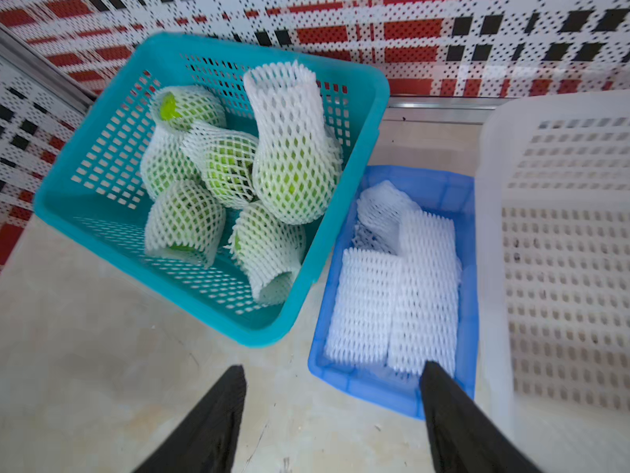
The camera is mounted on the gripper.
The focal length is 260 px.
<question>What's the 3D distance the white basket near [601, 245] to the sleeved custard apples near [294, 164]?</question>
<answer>Straight line: 12.2 in.</answer>
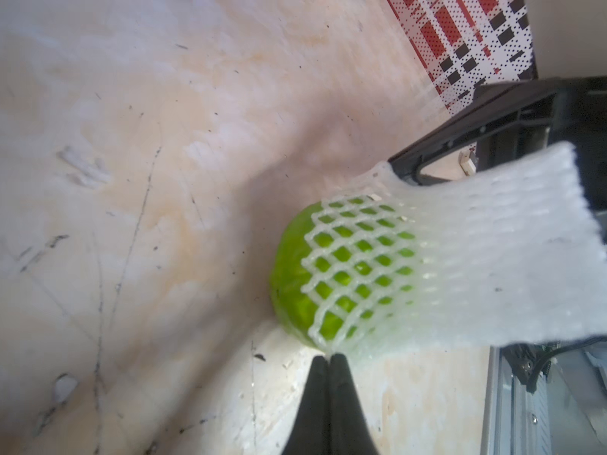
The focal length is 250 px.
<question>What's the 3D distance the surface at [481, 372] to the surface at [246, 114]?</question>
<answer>Straight line: 12.4 in.</answer>
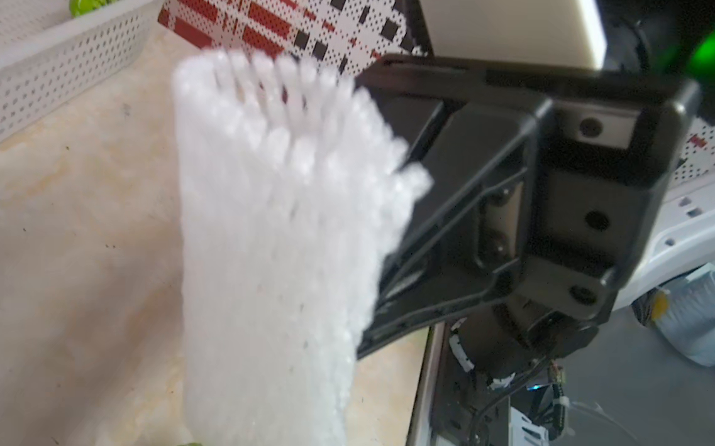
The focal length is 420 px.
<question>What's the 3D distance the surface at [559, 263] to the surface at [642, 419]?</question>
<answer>Straight line: 18.6 in.</answer>
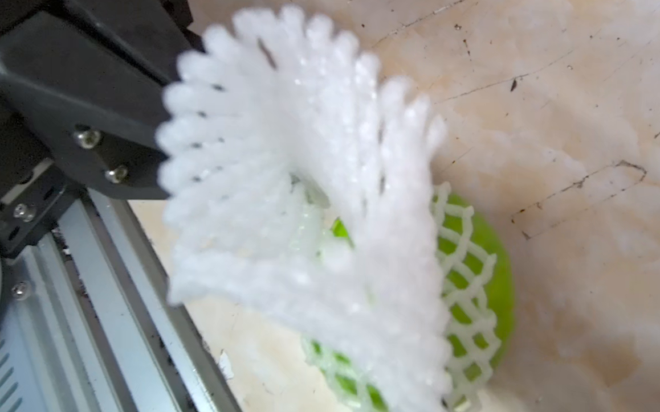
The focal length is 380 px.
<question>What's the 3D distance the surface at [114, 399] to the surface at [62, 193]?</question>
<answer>Straight line: 5.5 in.</answer>
